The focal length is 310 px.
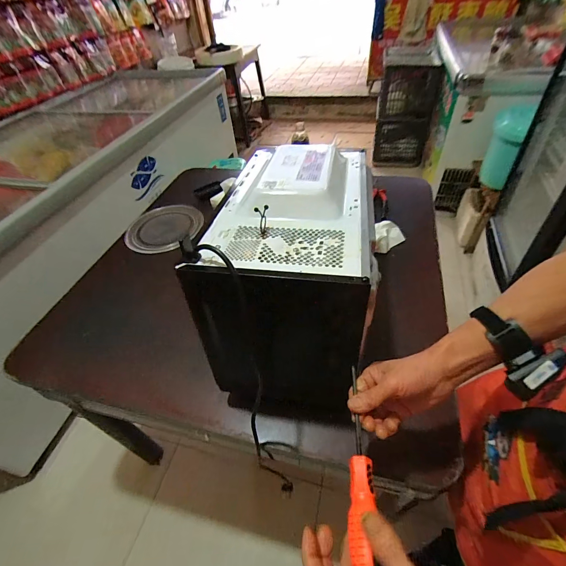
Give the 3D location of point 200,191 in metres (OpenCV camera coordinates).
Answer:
(-0.296, -0.330, 1.114)

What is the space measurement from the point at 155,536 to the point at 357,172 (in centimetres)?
141.2

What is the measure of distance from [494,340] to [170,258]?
836 mm

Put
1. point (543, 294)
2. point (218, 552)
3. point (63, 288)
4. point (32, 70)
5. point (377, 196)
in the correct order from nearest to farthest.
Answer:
point (543, 294), point (377, 196), point (218, 552), point (63, 288), point (32, 70)

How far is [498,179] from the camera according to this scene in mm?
1591

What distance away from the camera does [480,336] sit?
14.90 inches

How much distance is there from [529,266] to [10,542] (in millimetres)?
2150

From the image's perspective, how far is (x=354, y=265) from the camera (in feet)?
1.20

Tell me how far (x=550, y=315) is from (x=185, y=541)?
1.38 m

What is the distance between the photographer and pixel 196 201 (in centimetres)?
107.5

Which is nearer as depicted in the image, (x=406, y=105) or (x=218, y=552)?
(x=218, y=552)

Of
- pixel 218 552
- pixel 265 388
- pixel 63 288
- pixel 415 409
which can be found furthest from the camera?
pixel 63 288

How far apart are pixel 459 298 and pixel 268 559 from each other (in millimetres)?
1480

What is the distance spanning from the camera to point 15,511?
47.73 inches

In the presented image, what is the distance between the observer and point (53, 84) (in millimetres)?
2115

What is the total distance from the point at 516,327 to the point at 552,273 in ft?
0.24

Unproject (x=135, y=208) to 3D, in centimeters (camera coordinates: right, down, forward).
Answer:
(-77.0, -38.5, 161.4)

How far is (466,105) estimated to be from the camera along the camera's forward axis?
168.3 cm

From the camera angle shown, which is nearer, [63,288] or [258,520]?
[258,520]

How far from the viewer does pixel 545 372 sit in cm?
35.3

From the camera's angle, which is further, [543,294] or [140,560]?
[140,560]

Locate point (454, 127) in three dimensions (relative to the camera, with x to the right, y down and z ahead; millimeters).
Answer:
(968, -878, 1747)

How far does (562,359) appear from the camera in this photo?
13.91 inches
